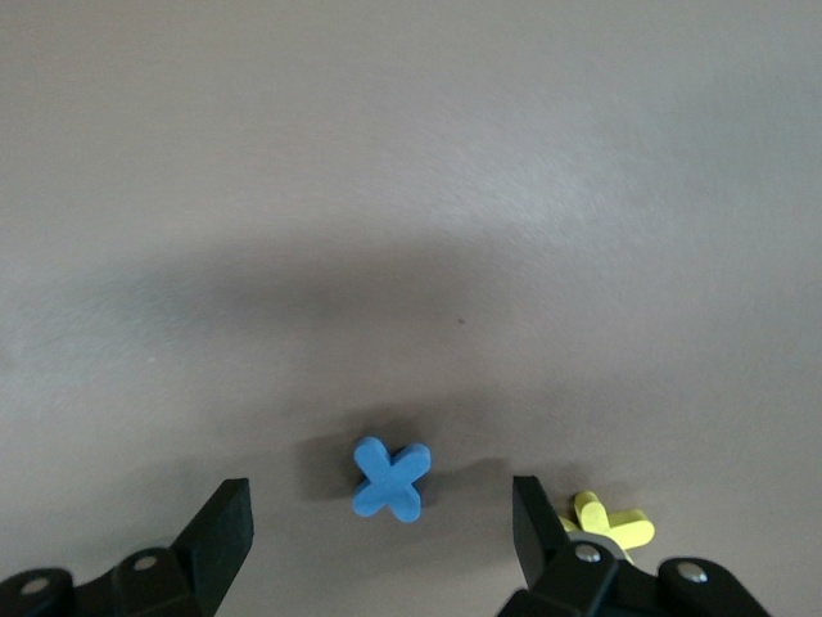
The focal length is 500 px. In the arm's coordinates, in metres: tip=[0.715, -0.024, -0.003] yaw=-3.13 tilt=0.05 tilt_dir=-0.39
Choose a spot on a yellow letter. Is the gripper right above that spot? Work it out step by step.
Yellow letter: at (615, 522)
Going straight down, the gripper lands at: (381, 491)
Error right in the picture: about 0.076 m
Error up in the picture: about -0.008 m
Picture right, in the arm's axes = (cos(yaw), sin(yaw)) = (cos(-3.13), sin(-3.13)) = (-1.000, -0.012)
Picture up, in the arm's axes = (-sin(yaw), cos(yaw)) = (0.012, -1.000)
Move = error right * picture right + error up * picture up = 0.076 * (-1.000, -0.012) + (-0.008) * (0.012, -1.000) = (-0.076, 0.007) m
Target = tip + move = (0.715, -0.024) + (-0.076, 0.007) = (0.639, -0.017) m
Distance to move = sqrt((-0.076)^2 + 0.007^2) = 0.076 m
Lined up (within 0.02 m)? 0.076 >= 0.02, so no
